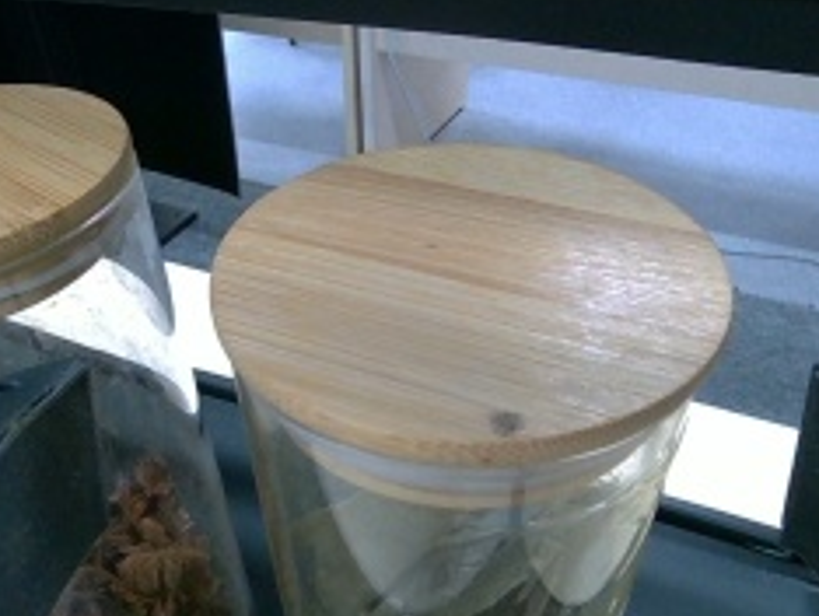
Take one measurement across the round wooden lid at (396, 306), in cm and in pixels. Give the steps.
Physical size ≈ 6.3 cm
Endpoints: (215, 306), (729, 306)
Apparent size = 729 − 215 = 514 px
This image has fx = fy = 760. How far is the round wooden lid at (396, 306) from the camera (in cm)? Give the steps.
Depth = focal length × physical size ÷ apparent size = 760 × 6.3 ÷ 514 = 9.3 cm
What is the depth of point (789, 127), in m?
1.95
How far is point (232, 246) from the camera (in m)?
0.10
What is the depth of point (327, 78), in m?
2.28
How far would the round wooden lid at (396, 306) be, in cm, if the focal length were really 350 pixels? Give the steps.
Depth = focal length × physical size ÷ apparent size = 350 × 6.3 ÷ 514 = 4.3 cm
